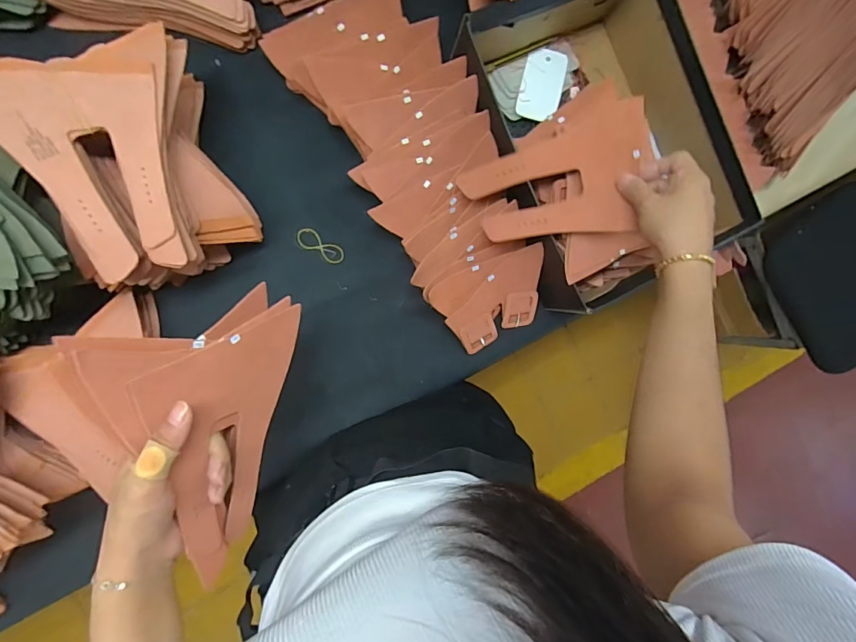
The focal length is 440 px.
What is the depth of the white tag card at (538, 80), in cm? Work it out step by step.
Edge pixels: (551, 49), (533, 120)
True size ≈ 9.5 cm
Size in pixels = √((551 - 533)² + (120 - 49)²) = 73 px
Depth = focal length · true size / size in pixels = 440 · 9.5 / 73 = 57.3 cm
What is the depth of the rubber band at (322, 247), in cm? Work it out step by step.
Edge pixels: (296, 233), (344, 259)
True size ≈ 6.7 cm
Size in pixels = √((344 - 296)² + (259 - 233)²) = 55 px
Depth = focal length · true size / size in pixels = 440 · 6.7 / 55 = 53.6 cm
